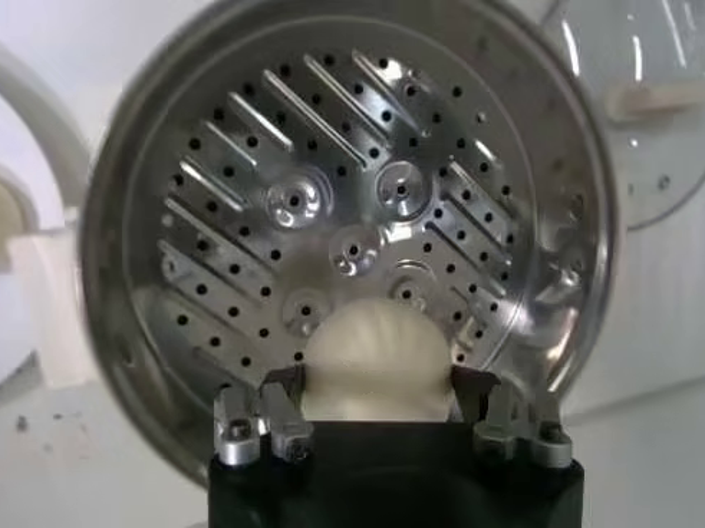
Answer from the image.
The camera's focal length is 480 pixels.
### For my depth test, please say which of the spot at <665, 56> and the baozi at <378, 359> is the farther object.
The spot at <665, 56>.

### Please tell me whether the spot at <0, 411> or the spot at <503, 269> is farther from the camera.
The spot at <0, 411>.

### What's the camera's distance to the spot at <161, 135>?
10.5 inches.

